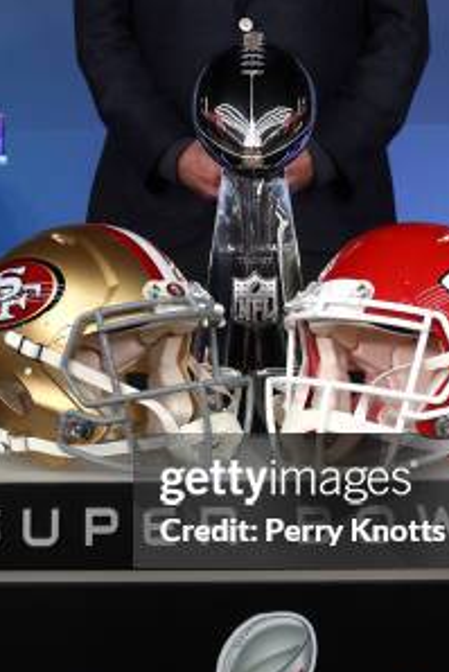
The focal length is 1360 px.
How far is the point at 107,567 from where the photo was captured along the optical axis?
3.25ft

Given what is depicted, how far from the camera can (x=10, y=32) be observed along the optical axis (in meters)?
3.56

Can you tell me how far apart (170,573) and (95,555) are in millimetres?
55

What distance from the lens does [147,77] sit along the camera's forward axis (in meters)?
1.94

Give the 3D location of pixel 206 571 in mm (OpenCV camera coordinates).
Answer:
(-13, 170, 991)

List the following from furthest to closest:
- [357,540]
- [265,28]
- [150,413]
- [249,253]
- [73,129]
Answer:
[73,129], [265,28], [249,253], [150,413], [357,540]

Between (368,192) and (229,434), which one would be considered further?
(368,192)

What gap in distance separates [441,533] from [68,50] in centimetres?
277

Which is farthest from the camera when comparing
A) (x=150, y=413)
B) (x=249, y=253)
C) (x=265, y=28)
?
(x=265, y=28)

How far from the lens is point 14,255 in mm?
1257

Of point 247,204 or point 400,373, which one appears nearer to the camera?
point 400,373

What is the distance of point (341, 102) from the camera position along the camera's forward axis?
1848mm

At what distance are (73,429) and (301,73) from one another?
46 cm

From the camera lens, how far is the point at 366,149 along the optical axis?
6.00ft

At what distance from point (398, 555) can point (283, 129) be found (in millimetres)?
511

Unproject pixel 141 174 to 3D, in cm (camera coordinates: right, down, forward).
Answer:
(-12, -23, 194)

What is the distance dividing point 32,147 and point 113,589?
270cm

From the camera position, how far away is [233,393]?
1.27 metres

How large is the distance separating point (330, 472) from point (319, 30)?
121 centimetres

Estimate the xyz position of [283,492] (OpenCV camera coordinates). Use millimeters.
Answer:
(42, 112, 981)

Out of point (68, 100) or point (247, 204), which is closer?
point (247, 204)

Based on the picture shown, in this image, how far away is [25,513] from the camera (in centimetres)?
99

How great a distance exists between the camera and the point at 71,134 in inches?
139
